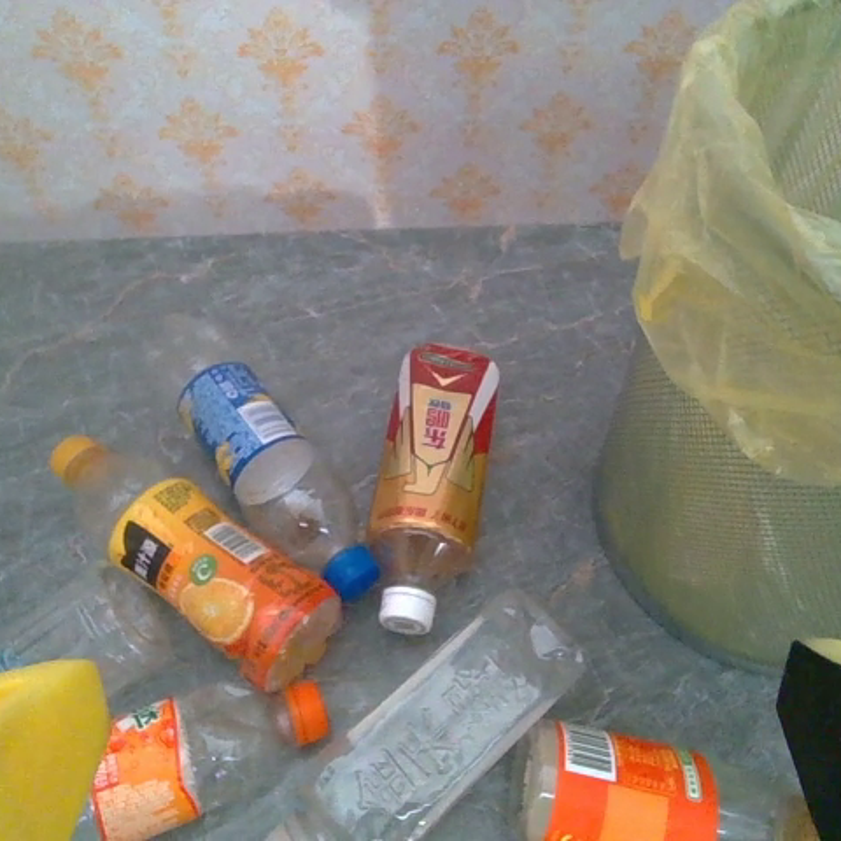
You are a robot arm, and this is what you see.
Prompt: Which image direction, right or left, takes a centred tool toward the bin at (x=773, y=528)?
Response: Right

Prompt: Would turning the camera to the right make the bin at (x=773, y=528) drift toward the edge of the frame?
Response: No

Prompt: Which side edge of the image, right or left, would the yellow cap at (x=72, y=463) reach if pushed sideways along the longest route out?
Response: Right

Prompt: From the camera's view, which way should the gripper move to get away from the yellow cap at (x=72, y=463): left or right?
Response: Right

